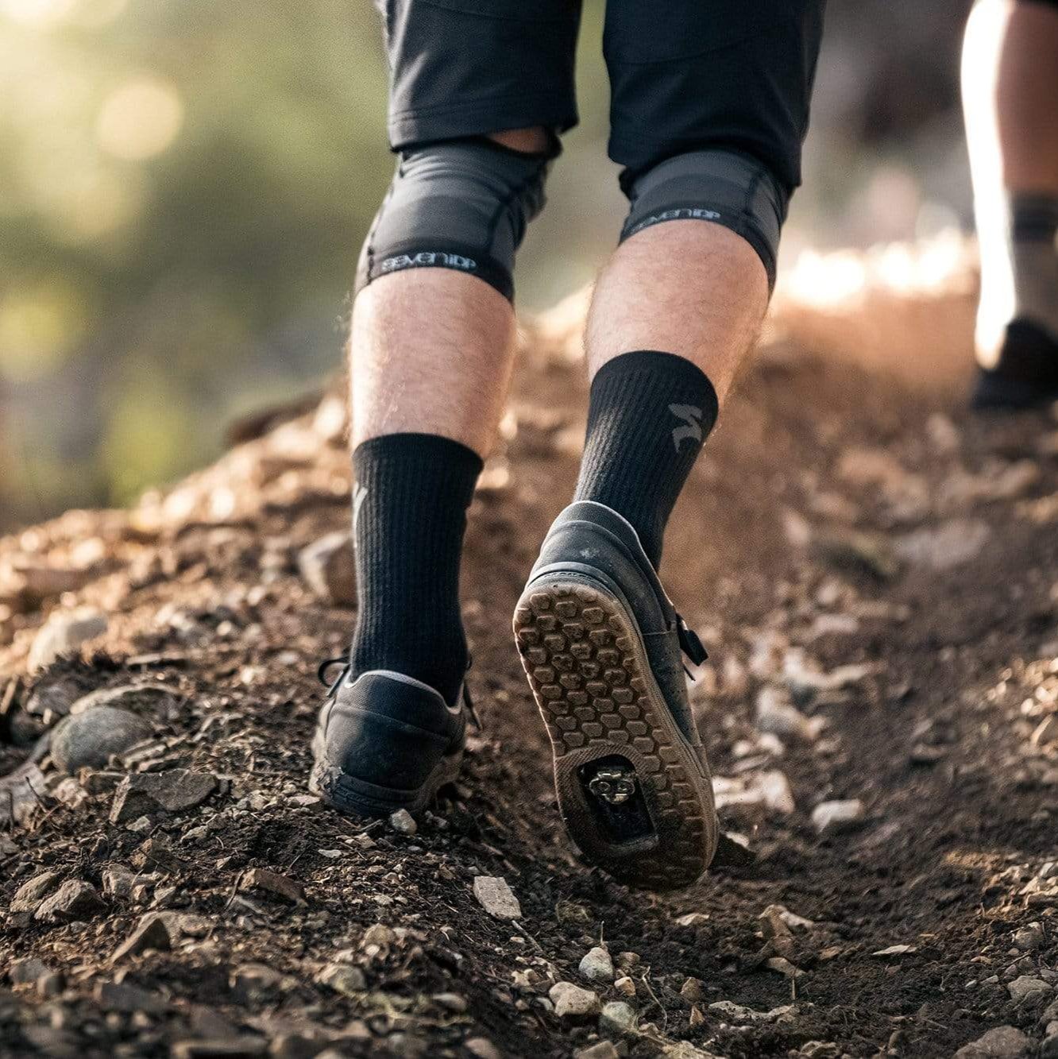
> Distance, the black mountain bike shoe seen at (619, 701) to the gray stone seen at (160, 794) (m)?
0.33
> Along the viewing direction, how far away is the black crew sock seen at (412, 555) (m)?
1.38
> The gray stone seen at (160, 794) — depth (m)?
1.38
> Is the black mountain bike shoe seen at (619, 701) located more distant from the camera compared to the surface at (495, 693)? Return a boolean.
false
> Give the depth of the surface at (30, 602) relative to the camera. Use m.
1.90
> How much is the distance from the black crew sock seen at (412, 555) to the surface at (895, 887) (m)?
0.44
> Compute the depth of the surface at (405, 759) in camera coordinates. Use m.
1.37
